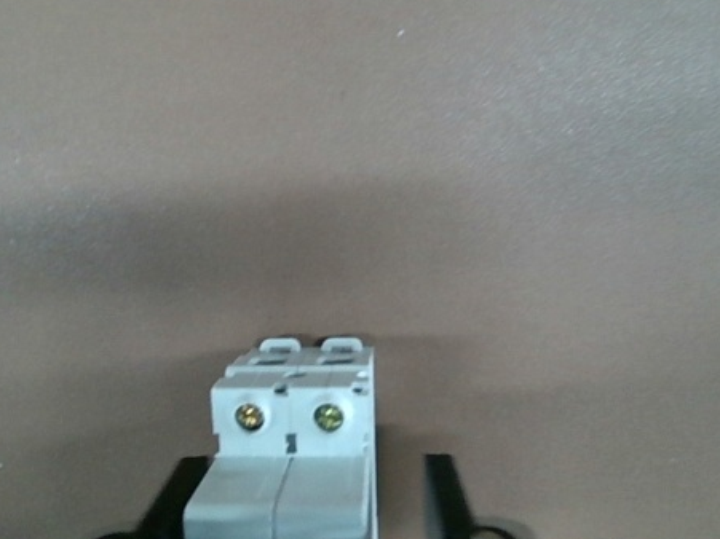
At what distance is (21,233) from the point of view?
0.585 ft

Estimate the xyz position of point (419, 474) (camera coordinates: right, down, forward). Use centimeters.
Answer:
(1.7, 6.0, 18.3)

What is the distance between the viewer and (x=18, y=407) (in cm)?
18.6

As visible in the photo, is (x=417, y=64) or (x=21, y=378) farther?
(x=21, y=378)

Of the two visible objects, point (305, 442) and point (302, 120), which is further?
point (302, 120)

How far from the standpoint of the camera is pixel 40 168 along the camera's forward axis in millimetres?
175

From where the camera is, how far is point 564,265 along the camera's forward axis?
0.171 metres

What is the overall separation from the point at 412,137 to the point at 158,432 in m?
0.114

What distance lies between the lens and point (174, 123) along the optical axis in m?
0.171

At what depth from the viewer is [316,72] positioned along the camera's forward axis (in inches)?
6.56

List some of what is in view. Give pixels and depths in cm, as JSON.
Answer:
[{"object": "breaker", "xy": [291, 434], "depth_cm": 13.2}]

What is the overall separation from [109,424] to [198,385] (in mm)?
31

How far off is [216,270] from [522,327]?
0.088 metres

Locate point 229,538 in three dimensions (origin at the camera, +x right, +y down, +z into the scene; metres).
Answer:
(-0.024, 0.049, 0.114)

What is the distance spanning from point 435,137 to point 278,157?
43 mm

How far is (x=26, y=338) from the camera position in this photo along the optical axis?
0.183 m

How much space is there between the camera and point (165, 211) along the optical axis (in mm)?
175

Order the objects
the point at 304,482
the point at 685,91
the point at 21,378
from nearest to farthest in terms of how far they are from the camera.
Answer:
the point at 304,482
the point at 685,91
the point at 21,378
